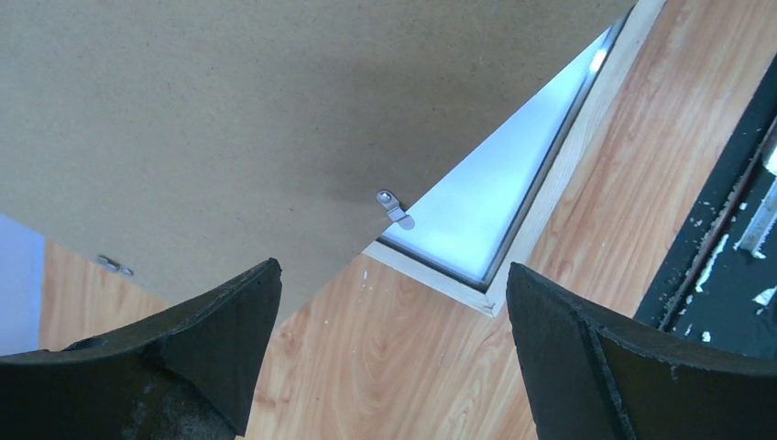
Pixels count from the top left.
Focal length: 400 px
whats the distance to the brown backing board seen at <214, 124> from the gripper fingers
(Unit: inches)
3.8 inches
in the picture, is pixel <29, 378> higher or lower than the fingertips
lower
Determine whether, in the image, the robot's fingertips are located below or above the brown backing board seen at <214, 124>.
below
